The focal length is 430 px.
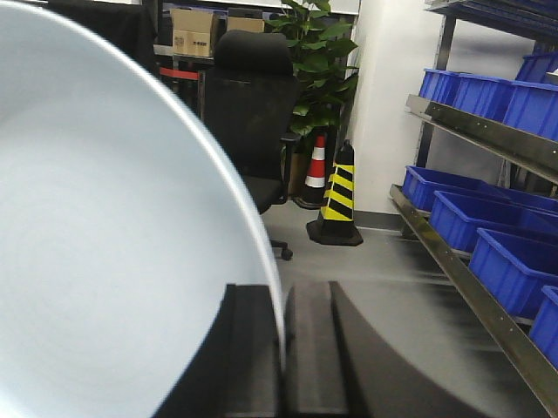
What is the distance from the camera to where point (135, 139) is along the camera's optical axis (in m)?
0.134

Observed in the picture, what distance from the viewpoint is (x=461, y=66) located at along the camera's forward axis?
2.447 m

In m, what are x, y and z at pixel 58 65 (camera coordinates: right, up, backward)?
(-0.064, 0.038, -0.128)

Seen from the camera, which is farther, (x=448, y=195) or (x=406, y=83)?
(x=406, y=83)

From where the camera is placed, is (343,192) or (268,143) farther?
(343,192)

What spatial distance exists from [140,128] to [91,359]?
89 mm

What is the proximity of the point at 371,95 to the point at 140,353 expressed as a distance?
255.0cm

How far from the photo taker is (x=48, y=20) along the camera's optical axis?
0.111 m

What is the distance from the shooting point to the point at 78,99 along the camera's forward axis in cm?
13.7

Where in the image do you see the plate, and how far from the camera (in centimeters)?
(105, 244), 15.1 centimeters

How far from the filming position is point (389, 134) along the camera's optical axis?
102.95 inches

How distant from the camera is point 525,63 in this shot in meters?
2.328

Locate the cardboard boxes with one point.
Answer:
[194, 32]

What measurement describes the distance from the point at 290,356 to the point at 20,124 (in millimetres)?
124

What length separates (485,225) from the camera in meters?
1.760

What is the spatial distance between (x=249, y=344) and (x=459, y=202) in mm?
2122

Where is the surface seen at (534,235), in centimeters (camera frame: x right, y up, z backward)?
(98.4, -15.7, -167.0)

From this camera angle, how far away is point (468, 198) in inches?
79.52

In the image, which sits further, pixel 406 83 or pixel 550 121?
pixel 406 83
